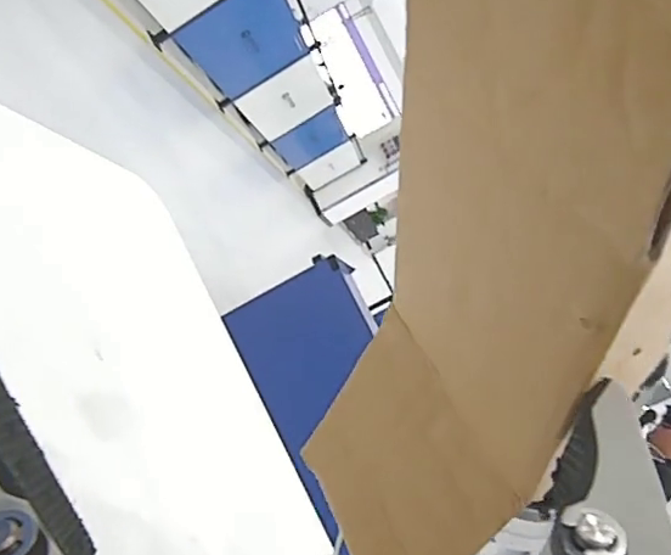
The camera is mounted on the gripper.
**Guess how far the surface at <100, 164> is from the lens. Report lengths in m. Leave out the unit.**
0.633

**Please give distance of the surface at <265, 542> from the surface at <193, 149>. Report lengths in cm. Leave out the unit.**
373.9

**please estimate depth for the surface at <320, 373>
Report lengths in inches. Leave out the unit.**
43.6

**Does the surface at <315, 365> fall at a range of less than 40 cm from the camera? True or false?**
False

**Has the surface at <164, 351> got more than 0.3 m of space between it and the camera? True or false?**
True

